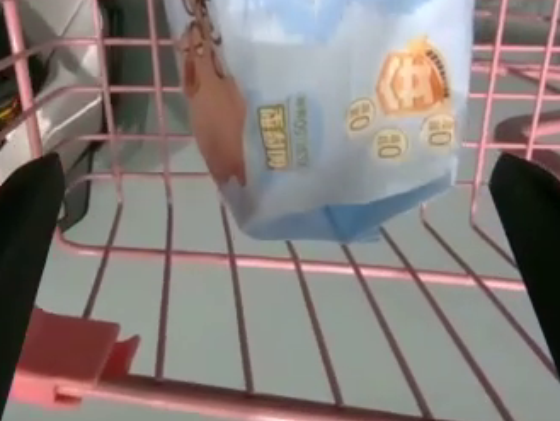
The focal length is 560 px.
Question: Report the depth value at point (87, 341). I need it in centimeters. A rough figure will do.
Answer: 18 centimeters

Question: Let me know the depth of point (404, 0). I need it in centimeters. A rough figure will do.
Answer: 14 centimeters

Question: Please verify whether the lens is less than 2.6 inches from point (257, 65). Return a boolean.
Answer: False

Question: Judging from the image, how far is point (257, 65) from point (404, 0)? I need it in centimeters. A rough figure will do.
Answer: 4 centimeters

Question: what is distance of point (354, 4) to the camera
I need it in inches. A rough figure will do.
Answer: 5 inches

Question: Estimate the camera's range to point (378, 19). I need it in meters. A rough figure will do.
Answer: 0.14 meters

